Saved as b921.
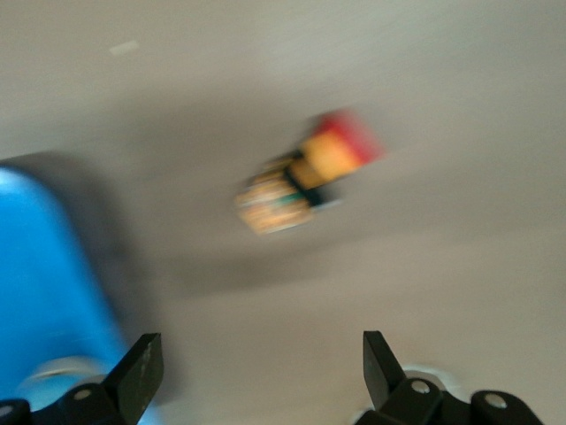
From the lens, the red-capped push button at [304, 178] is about 199mm away.
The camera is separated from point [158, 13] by 188mm.
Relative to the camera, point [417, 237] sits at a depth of 245mm.
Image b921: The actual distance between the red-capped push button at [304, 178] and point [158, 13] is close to 122mm.
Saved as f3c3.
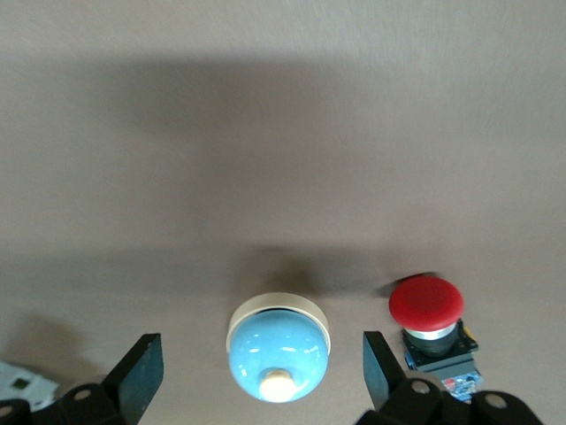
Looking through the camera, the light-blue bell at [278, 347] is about 184mm away.
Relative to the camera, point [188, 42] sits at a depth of 151mm.
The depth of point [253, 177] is 176mm.
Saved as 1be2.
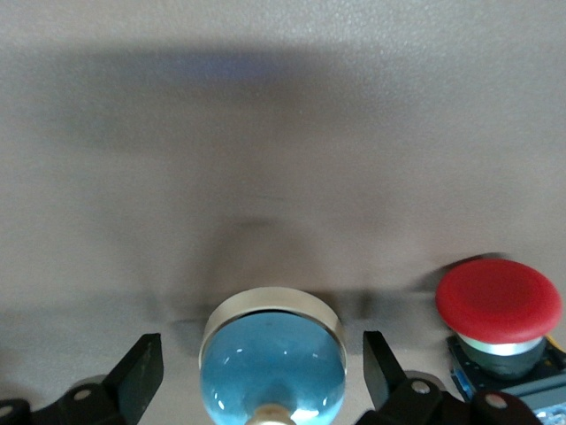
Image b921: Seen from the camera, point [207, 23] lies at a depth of 191mm.
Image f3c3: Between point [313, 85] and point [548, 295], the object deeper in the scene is point [548, 295].
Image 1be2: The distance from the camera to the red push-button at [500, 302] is 114mm.
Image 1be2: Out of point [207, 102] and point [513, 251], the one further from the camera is point [513, 251].
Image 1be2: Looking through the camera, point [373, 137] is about 116mm away.
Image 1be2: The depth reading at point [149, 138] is 116mm.
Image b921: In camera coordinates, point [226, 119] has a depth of 210mm.
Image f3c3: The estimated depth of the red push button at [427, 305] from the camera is 179mm.
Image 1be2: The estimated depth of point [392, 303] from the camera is 144mm.
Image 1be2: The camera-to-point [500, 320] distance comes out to 110mm.
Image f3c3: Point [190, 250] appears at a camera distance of 194mm.
